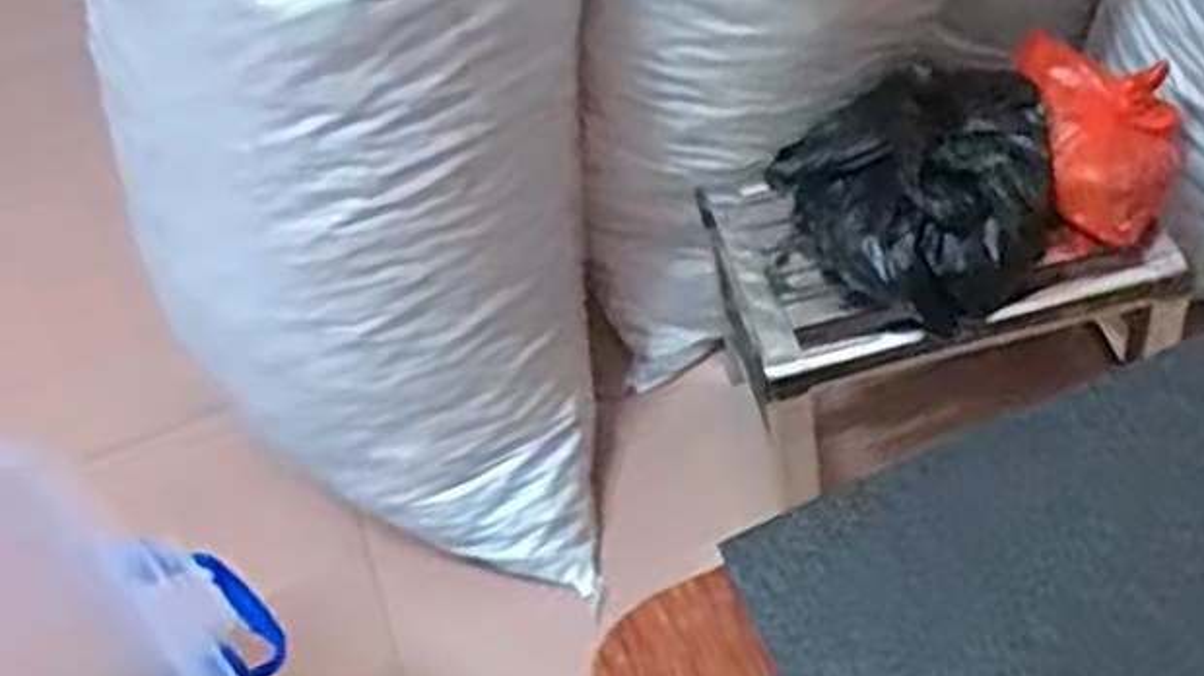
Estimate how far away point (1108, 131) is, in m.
0.905
